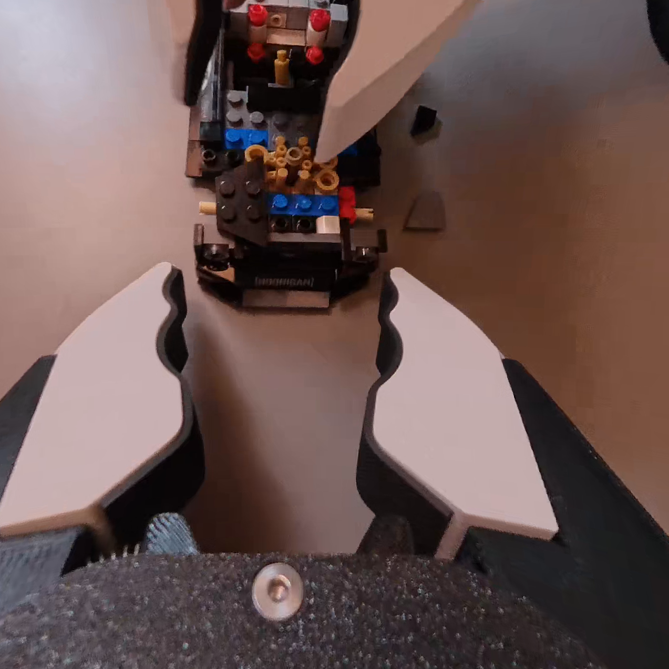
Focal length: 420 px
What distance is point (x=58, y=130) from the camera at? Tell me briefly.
In camera coordinates, point (x=58, y=130) has a depth of 15cm.

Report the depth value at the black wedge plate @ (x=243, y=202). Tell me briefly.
The black wedge plate @ (x=243, y=202) is at a depth of 13cm.

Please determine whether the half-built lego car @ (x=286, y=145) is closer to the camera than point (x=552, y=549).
no

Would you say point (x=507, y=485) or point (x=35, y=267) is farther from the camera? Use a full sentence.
Between point (x=507, y=485) and point (x=35, y=267), the one lying at greater depth is point (x=35, y=267).

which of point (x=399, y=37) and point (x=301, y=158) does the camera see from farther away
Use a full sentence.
Of point (x=399, y=37) and point (x=301, y=158), the one with the larger depth is point (x=301, y=158).

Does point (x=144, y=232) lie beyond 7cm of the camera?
yes

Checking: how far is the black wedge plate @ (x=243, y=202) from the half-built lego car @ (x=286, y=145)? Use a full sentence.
A straight line from the black wedge plate @ (x=243, y=202) to the half-built lego car @ (x=286, y=145) would be 3cm long.

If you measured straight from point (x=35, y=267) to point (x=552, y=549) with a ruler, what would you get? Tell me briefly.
Taking depth into account, point (x=35, y=267) and point (x=552, y=549) are 17cm apart.

